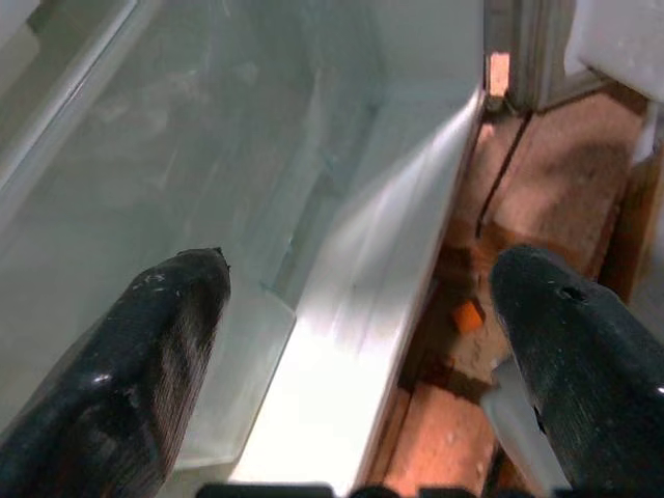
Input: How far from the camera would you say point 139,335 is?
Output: Approximately 63 millimeters
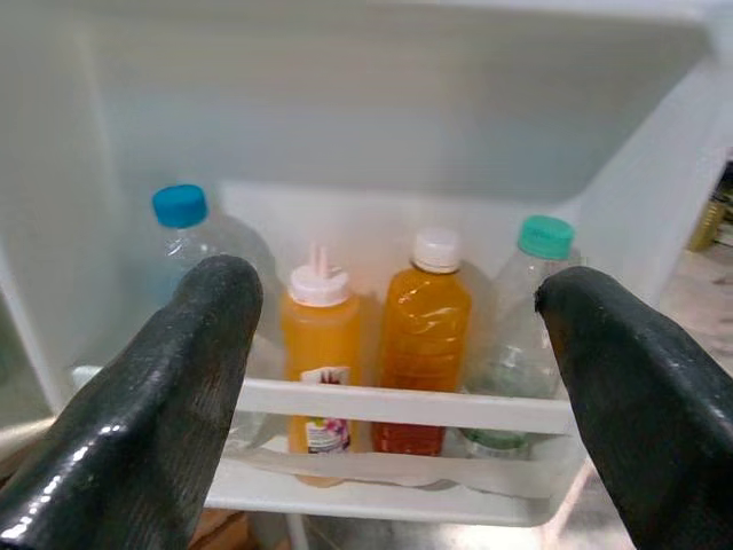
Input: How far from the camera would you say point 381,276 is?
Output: Approximately 314 millimeters
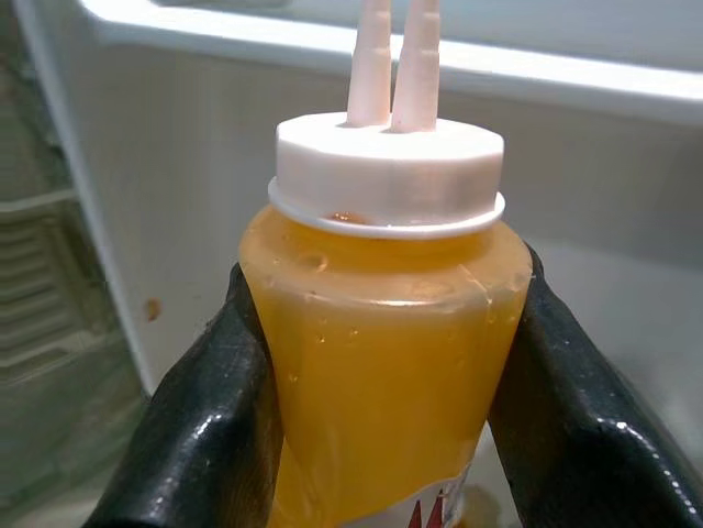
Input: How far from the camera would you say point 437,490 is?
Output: Approximately 79 millimeters
